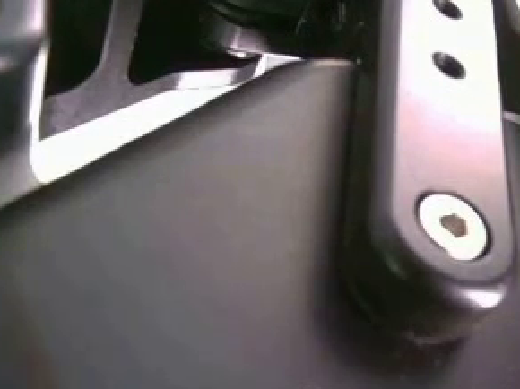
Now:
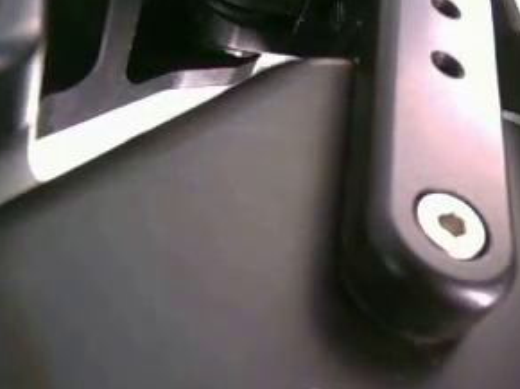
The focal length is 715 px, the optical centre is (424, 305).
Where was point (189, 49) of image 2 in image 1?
moved
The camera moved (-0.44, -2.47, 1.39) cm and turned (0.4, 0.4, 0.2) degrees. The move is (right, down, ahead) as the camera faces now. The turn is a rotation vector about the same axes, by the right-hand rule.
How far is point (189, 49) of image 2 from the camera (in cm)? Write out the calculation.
Match in image 1: it moved, so can't triangulate
Depth ≈ 12.3 cm
